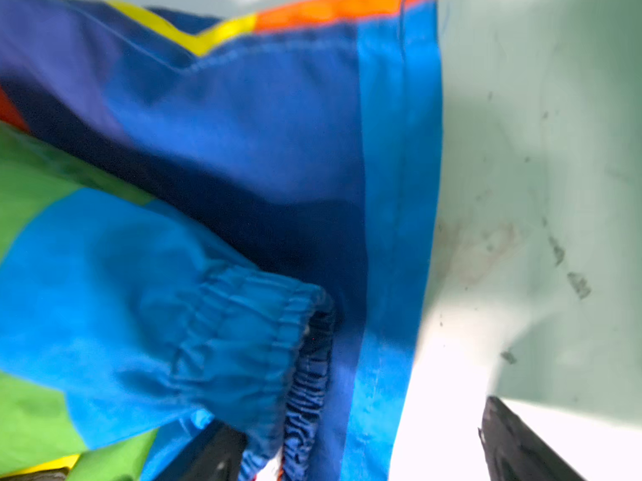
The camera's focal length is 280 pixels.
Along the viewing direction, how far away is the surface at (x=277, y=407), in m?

about 0.081 metres

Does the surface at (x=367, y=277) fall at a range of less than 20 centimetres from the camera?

yes

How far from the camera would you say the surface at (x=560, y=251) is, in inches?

about 3.3 inches

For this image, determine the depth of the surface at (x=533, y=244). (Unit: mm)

about 86 millimetres

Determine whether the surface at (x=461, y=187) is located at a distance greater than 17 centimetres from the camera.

no

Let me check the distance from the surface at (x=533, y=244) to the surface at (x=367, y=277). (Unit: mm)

about 58 millimetres

